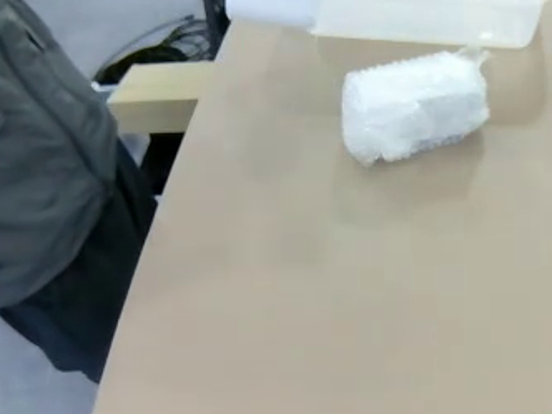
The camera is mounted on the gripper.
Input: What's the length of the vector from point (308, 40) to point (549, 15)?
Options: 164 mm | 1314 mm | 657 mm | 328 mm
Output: 328 mm
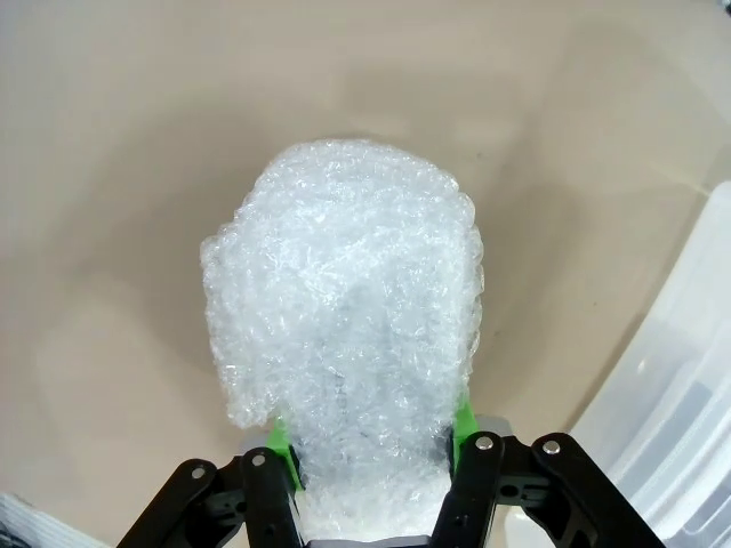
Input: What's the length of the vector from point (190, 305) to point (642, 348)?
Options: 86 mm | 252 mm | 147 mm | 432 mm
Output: 252 mm
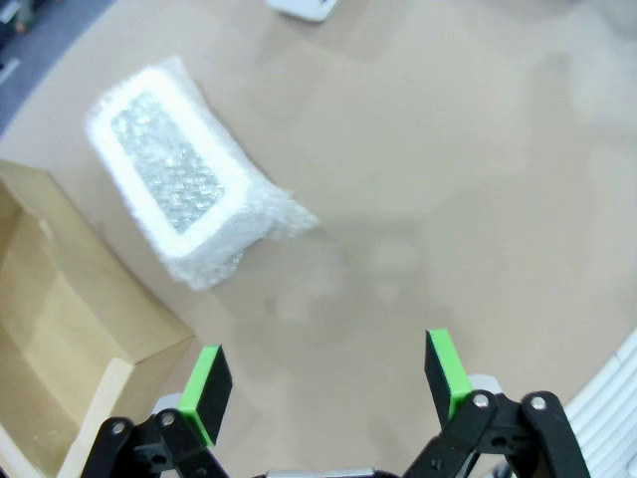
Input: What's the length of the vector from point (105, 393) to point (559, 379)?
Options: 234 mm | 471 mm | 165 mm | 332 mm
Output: 332 mm
